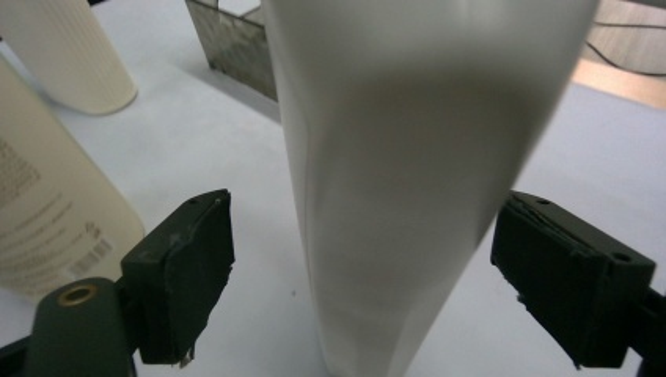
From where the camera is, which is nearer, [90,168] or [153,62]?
[90,168]

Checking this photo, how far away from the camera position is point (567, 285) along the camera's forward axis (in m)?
0.071

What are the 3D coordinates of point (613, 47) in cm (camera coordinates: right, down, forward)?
(124.1, -62.3, 149.0)

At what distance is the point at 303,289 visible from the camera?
0.212m

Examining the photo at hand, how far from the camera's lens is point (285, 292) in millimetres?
210

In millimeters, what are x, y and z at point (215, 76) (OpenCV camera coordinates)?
(-122, -119, 359)

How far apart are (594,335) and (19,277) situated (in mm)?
236

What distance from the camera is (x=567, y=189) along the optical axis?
253mm

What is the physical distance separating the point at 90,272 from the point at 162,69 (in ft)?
0.841

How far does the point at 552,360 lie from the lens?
18.3 cm

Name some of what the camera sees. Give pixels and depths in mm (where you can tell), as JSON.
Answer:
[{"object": "white bottle", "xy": [409, 172]}, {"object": "green bottle", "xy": [47, 212], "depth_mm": 162}, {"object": "cream bottle", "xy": [71, 54], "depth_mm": 282}]

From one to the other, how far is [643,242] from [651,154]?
0.305 feet

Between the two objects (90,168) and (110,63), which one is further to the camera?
(110,63)

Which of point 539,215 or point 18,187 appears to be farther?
point 18,187

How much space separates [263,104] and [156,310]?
28.2 cm

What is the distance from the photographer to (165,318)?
0.065 metres

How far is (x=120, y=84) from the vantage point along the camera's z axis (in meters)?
0.323

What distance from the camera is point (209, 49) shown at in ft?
1.129
